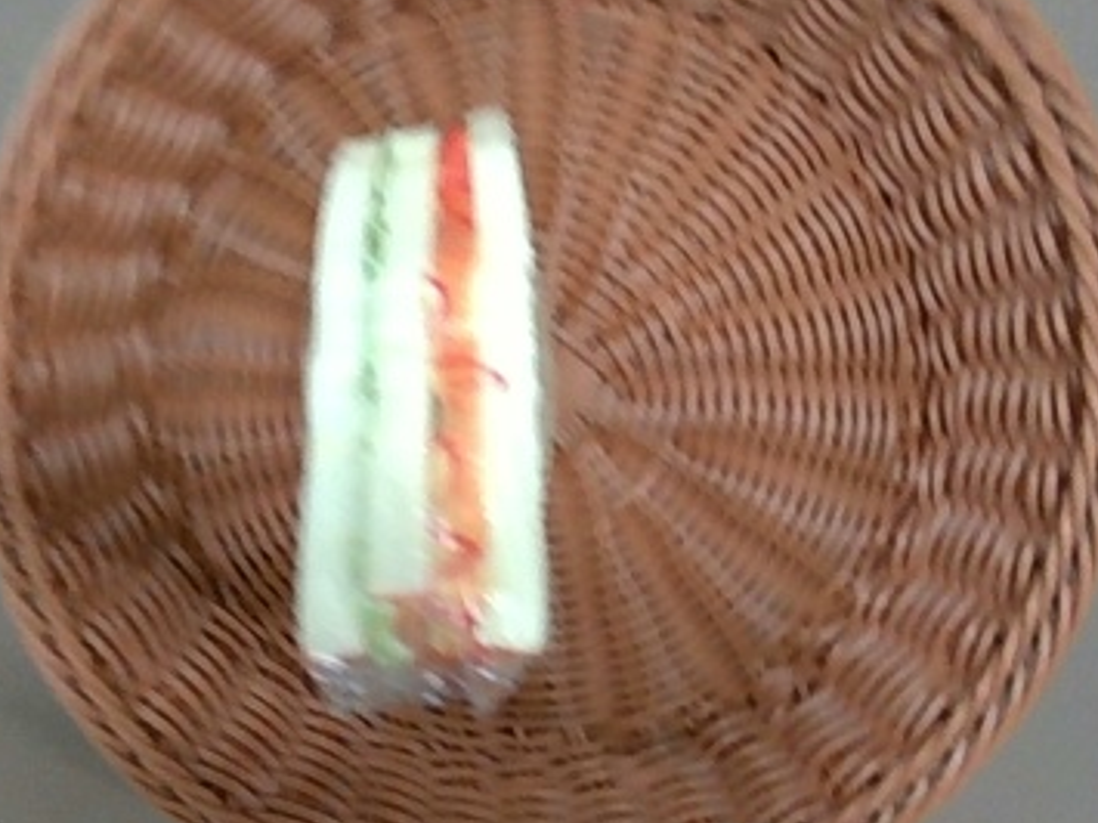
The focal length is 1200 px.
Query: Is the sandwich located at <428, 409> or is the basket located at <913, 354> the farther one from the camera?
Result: the basket
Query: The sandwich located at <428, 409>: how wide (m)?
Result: 0.051 m
